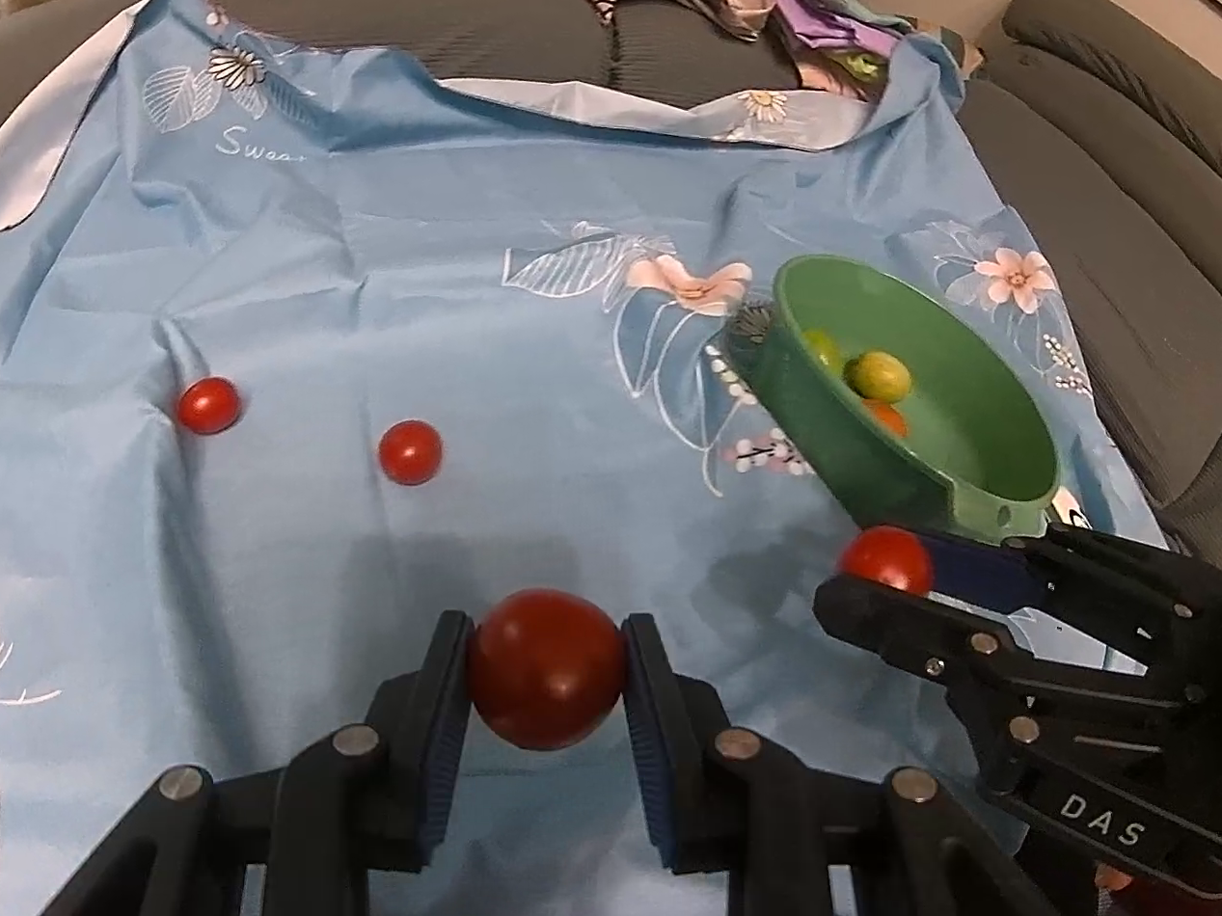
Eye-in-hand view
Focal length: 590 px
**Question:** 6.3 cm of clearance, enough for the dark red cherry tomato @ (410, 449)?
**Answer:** Yep

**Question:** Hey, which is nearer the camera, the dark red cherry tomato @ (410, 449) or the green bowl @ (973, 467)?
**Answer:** The dark red cherry tomato

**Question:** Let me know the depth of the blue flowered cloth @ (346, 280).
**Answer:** 28.9 cm

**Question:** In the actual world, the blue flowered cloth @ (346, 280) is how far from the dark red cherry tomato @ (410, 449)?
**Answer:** 11.6 cm

